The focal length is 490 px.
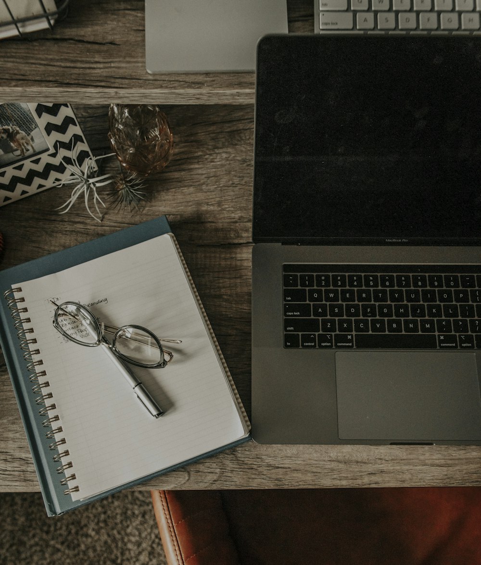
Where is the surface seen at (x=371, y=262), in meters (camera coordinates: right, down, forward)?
(0.20, -0.03, 0.76)

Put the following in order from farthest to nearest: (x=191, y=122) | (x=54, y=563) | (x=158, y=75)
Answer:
(x=54, y=563), (x=191, y=122), (x=158, y=75)

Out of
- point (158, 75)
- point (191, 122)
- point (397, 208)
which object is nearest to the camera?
point (158, 75)

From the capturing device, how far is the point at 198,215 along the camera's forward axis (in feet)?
2.67

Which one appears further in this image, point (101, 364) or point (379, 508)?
point (379, 508)

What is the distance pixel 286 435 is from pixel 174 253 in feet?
1.03

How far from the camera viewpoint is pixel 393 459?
0.71m

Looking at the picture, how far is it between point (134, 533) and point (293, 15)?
53.7 inches

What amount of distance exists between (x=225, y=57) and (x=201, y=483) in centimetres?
58

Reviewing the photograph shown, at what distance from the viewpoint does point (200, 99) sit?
2.07 ft

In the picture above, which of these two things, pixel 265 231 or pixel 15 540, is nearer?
pixel 265 231

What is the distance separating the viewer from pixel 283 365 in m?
0.72

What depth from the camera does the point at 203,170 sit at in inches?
32.9

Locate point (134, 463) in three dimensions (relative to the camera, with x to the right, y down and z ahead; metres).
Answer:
(-0.14, 0.25, 0.67)

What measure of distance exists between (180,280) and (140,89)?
27 cm

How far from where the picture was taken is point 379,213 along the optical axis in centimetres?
72

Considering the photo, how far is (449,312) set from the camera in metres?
0.74

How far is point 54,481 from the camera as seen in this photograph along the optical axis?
2.25 feet

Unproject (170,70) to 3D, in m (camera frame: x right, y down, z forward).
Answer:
(-0.09, -0.26, 0.60)

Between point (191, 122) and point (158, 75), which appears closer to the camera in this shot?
point (158, 75)

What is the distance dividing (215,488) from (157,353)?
0.21m

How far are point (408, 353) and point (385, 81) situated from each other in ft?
1.25

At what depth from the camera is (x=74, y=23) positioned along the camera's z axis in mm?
617
